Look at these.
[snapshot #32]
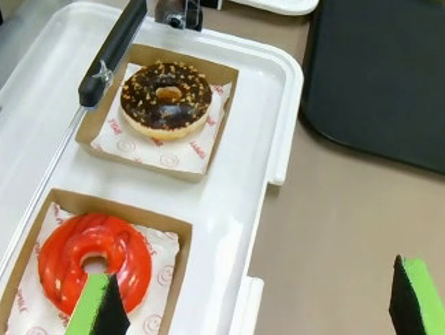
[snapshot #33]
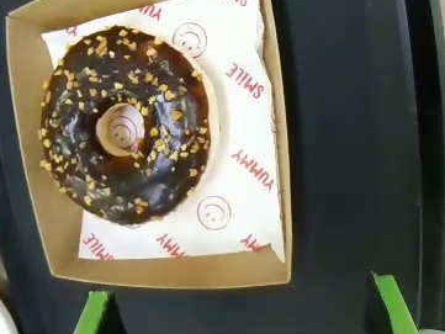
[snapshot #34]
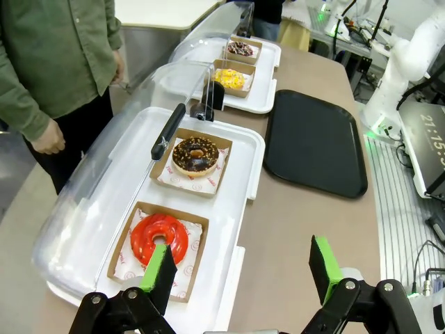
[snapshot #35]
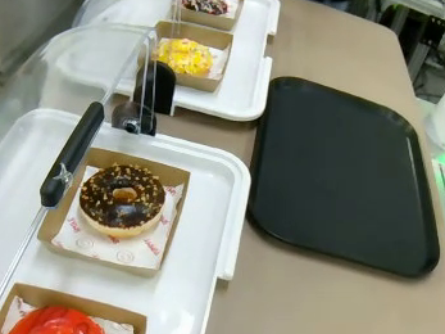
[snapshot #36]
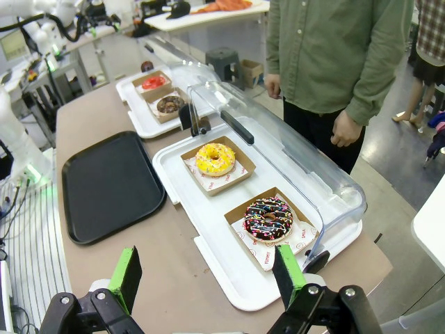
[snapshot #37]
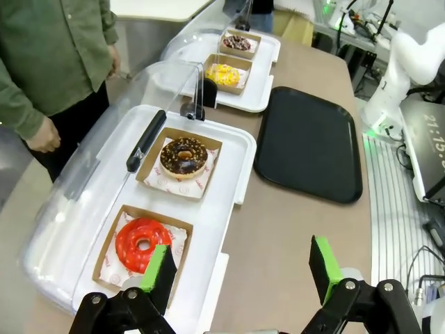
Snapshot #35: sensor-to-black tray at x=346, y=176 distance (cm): 64
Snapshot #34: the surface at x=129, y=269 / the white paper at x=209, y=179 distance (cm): 23
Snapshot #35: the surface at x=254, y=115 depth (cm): 66
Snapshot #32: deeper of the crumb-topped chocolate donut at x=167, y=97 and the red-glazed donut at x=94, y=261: crumb-topped chocolate donut
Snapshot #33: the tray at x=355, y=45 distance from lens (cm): 20
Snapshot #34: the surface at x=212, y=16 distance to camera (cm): 70
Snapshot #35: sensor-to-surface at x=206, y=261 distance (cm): 49
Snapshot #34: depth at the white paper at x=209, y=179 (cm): 50
